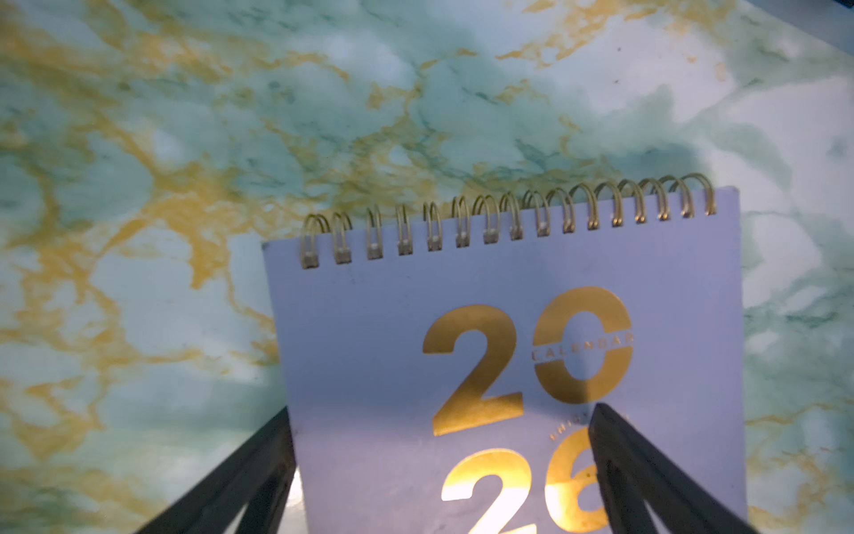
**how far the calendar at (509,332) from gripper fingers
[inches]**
It's 1.3 inches.

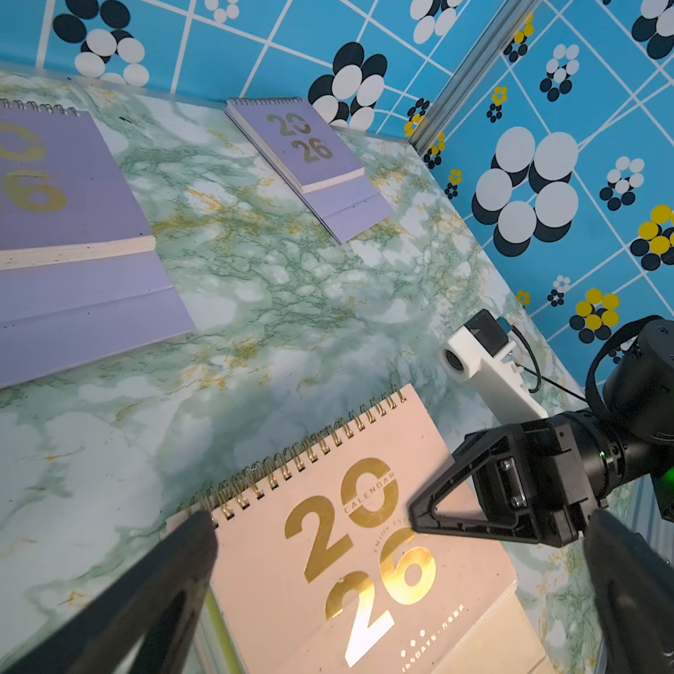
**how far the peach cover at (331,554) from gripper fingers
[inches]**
It's 5.6 inches.

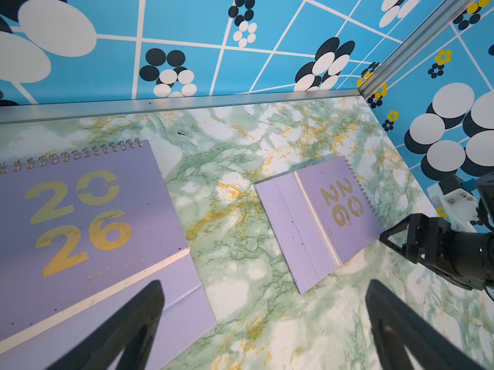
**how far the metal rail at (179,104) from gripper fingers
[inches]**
It's 12.2 inches.

